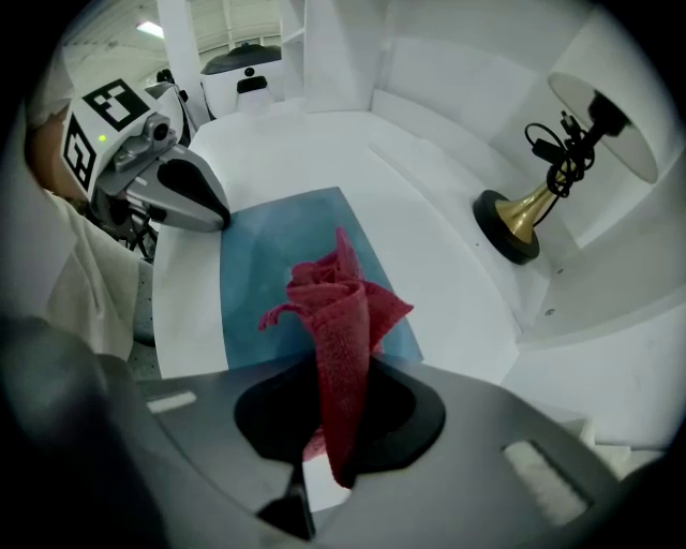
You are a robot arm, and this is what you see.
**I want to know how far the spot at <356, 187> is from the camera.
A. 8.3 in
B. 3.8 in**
A

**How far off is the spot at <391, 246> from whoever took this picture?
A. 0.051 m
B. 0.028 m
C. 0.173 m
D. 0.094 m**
C

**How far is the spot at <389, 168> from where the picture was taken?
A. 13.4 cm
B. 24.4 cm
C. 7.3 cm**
B

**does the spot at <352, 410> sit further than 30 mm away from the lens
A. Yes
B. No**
A

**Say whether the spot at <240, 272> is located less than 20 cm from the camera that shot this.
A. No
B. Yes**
B

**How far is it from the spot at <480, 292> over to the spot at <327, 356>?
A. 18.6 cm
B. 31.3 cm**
A

